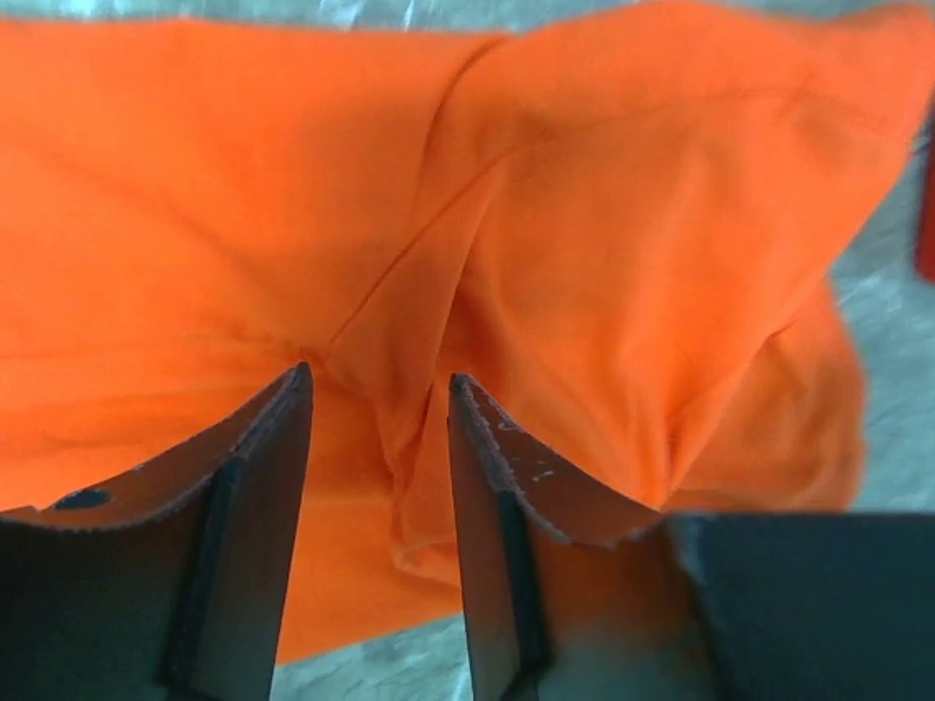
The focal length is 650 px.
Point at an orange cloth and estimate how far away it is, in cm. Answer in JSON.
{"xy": [177, 207], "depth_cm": 17.8}
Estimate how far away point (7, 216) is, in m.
0.166
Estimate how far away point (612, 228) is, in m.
0.199
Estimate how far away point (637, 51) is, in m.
0.188
